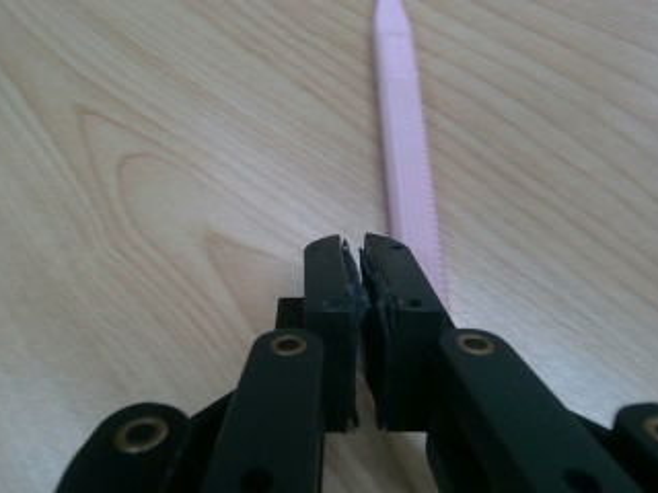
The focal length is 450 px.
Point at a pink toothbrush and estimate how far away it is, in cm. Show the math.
Location: (404, 130)
Edges: (385, 158), (426, 153)
Size in pixels = √((426 - 385)² + (158 - 153)²) = 41 px
Physical size ≈ 1.2 cm
Depth = focal length · physical size / size in pixels = 450 · 1.2 / 41 = 13.2 cm
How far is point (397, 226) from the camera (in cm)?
12.2
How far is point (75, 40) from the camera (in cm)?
16.9
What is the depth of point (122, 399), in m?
0.111
